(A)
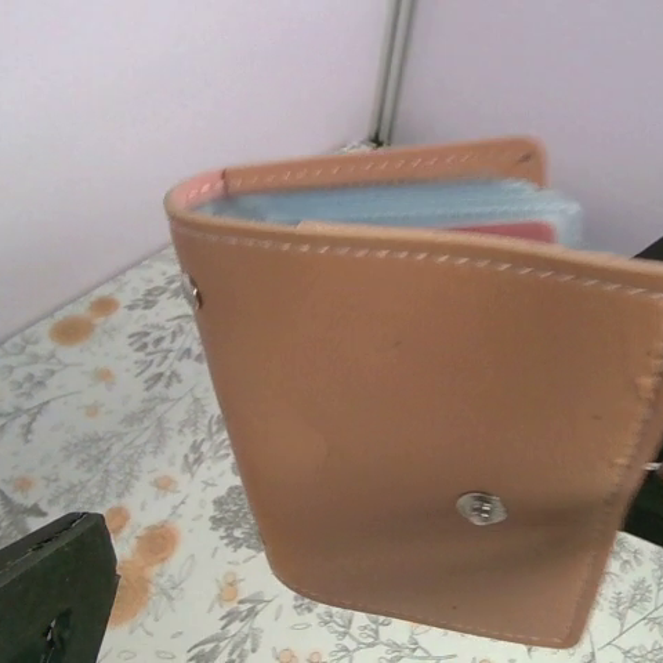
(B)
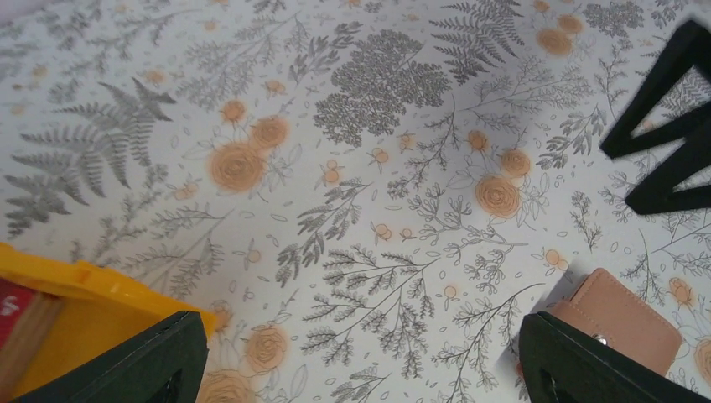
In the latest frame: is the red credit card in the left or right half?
Left.
